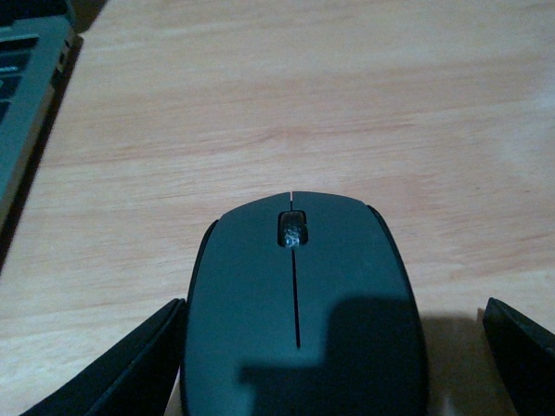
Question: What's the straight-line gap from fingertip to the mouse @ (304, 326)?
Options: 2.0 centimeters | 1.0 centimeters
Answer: 2.0 centimeters

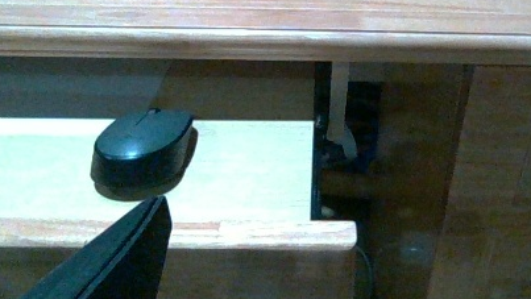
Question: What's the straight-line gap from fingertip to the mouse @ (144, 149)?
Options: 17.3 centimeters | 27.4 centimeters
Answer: 27.4 centimeters

